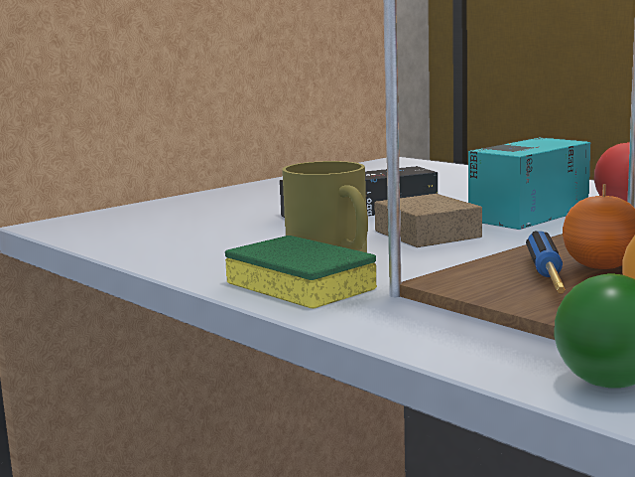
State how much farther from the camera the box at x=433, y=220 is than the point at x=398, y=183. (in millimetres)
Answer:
About 172 mm
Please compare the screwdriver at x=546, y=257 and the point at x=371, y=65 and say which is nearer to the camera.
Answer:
The screwdriver at x=546, y=257
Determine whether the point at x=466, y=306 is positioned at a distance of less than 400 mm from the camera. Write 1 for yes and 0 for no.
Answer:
0
